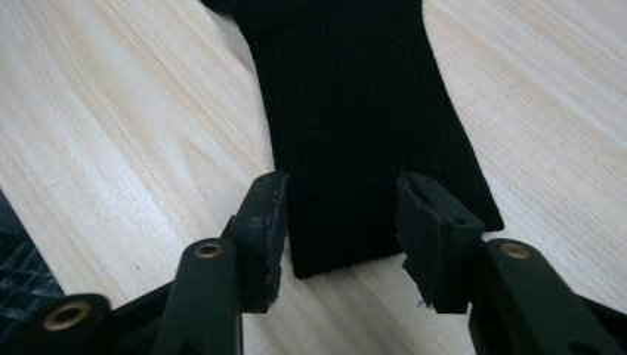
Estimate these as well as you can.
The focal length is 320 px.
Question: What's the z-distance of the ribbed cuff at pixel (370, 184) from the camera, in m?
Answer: 0.106 m

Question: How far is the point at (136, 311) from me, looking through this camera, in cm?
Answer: 6.1 cm

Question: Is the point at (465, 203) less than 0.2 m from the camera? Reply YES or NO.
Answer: YES

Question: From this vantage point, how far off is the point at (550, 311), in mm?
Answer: 51 mm

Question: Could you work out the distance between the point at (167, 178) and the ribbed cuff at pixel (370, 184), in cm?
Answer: 7.8 cm

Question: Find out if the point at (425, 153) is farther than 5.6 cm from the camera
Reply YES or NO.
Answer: YES

